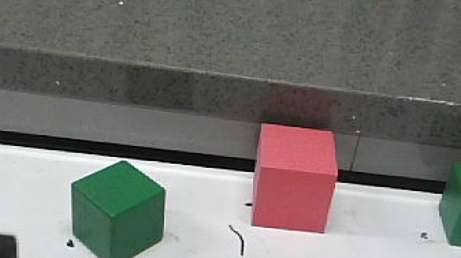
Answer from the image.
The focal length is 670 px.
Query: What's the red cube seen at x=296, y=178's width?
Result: Roughly 61 mm.
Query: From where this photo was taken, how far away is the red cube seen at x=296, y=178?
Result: I'd say 505 mm.
